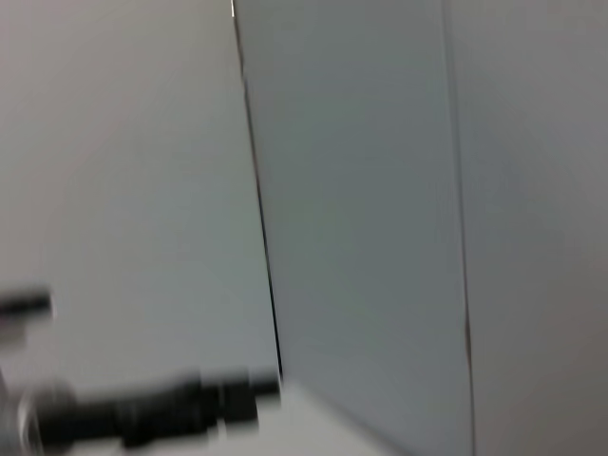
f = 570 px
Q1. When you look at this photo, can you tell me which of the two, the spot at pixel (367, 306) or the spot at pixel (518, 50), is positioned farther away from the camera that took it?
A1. the spot at pixel (367, 306)

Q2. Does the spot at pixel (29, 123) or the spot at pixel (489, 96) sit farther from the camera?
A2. the spot at pixel (29, 123)

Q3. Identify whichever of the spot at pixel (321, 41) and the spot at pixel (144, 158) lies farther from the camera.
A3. the spot at pixel (144, 158)

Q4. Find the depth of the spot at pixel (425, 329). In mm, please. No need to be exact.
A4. 589mm

